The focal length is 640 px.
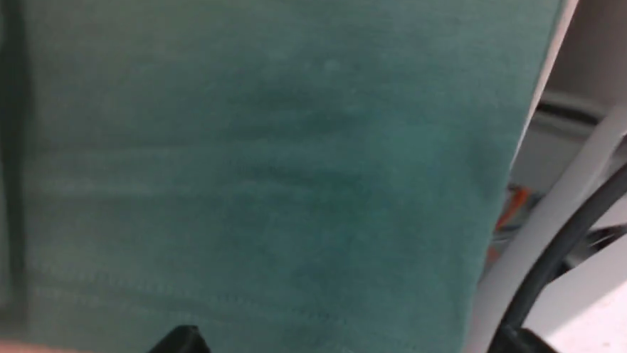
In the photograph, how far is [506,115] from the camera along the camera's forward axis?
0.489 ft

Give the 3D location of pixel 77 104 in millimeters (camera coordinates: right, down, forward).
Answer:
(-54, -16, 153)

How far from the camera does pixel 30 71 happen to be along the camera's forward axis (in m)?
0.152

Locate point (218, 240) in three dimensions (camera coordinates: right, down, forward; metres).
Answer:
(-0.024, 0.016, 0.161)

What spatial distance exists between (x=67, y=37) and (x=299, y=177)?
0.199 feet

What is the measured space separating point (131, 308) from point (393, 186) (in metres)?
0.074

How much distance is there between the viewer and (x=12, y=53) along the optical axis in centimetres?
15.1

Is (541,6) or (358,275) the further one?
(358,275)

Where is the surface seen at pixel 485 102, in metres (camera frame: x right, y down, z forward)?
(0.040, -0.017, 0.149)

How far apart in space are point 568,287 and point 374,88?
11.3 cm

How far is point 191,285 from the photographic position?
6.44 inches

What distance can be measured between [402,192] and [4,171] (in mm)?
96

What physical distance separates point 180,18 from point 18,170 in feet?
0.179

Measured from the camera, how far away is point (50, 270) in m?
0.163

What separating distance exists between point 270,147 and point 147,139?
29 mm

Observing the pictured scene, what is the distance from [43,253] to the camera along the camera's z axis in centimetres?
16.3

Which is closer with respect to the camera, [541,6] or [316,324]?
[541,6]

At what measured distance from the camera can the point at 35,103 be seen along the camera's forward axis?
0.504ft

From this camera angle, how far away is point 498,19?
144 mm

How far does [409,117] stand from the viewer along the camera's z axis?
0.498ft

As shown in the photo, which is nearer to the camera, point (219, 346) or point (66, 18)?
point (66, 18)
